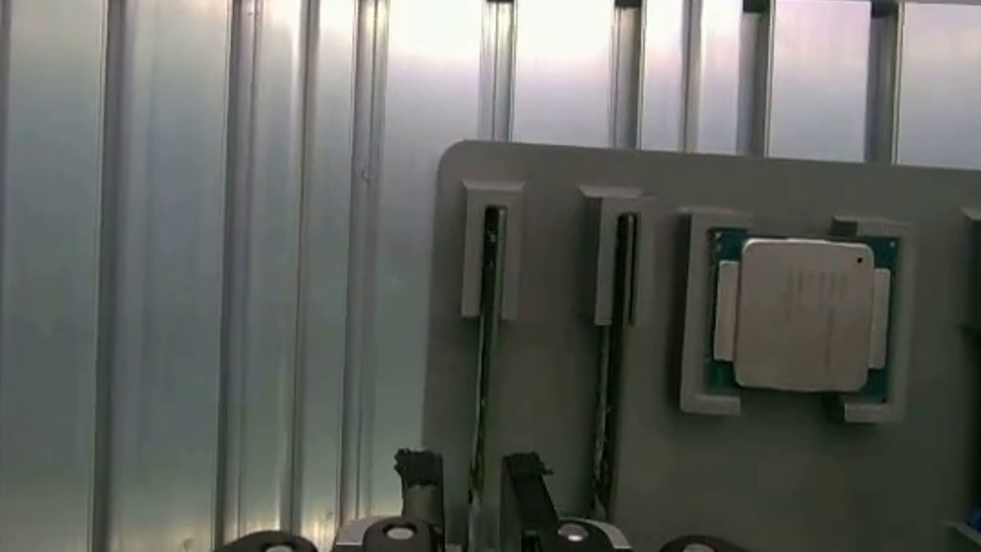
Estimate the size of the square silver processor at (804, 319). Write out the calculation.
Real span ≈ 4.3 cm
Edges: (801, 391), (808, 241)
Span in pixels = sqrt((808 - 801)^2 + (391 - 241)^2) = 150 px
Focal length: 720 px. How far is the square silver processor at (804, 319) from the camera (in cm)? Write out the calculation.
Distance = focal length * real span / span in pixels = 720 * 4.3 / 150 = 20.6 cm
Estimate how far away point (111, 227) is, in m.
0.226
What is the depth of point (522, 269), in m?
0.214
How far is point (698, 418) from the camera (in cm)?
21.3
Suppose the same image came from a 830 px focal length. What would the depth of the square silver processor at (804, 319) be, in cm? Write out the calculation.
Distance = focal length * real span / span in pixels = 830 * 4.3 / 150 = 23.8 cm
